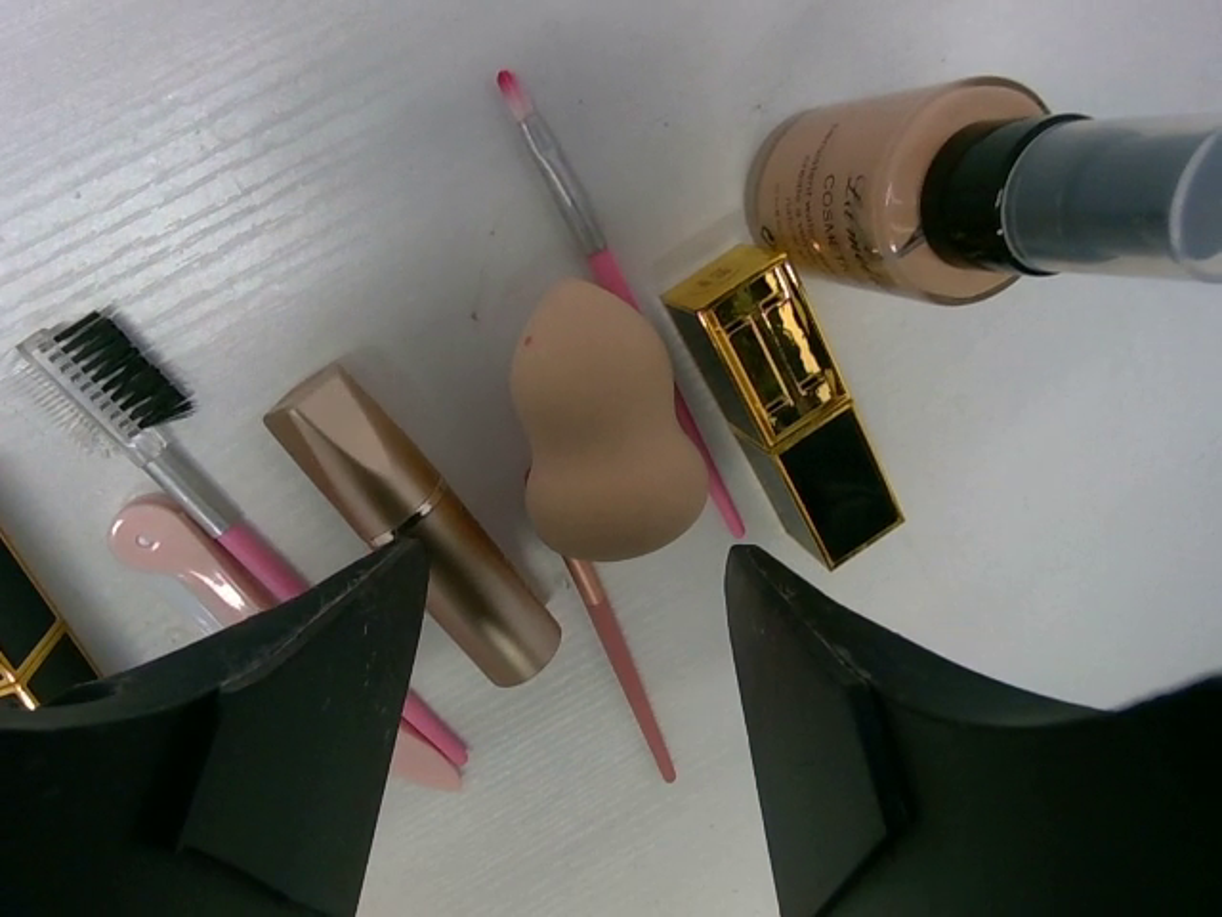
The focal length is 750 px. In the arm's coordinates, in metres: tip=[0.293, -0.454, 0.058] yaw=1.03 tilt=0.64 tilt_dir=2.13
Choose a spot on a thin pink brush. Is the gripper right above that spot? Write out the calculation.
Thin pink brush: at (575, 205)
Spot straight below the gripper: (574, 554)
Error right in the picture ~ 0.009 m
Error up in the picture ~ 0.067 m
Picture right, in the arm's axes = (cos(yaw), sin(yaw)) = (cos(1.03), sin(1.03)) = (0.515, 0.857)
Picture up, in the arm's axes = (-sin(yaw), cos(yaw)) = (-0.857, 0.515)
Move = error right * picture right + error up * picture up = 0.009 * (0.515, 0.857) + 0.067 * (-0.857, 0.515) = (-0.053, 0.042) m
New position = tip + move = (0.293, -0.454) + (-0.053, 0.042) = (0.240, -0.412) m
Length of the move = sqrt((-0.053)**2 + 0.042**2) = 0.068 m
Lined up (within 0.02 m)? 0.068 >= 0.02, so no
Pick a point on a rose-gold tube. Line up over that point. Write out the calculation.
Rose-gold tube: at (329, 425)
Spot straight below the gripper: (574, 554)
Error right in the picture ~ -0.044 m
Error up in the picture ~ 0.026 m
Picture right, in the arm's axes = (cos(yaw), sin(yaw)) = (cos(1.03), sin(1.03)) = (0.515, 0.857)
Picture up, in the arm's axes = (-sin(yaw), cos(yaw)) = (-0.857, 0.515)
Move = error right * picture right + error up * picture up = -0.044 * (0.515, 0.857) + 0.026 * (-0.857, 0.515) = (-0.045, -0.024) m
New position = tip + move = (0.293, -0.454) + (-0.045, -0.024) = (0.248, -0.478) m
Length of the move = sqrt((-0.045)**2 + (-0.024)**2) = 0.051 m
Lined up already (within 0.02 m)? 0.051 >= 0.02, so no
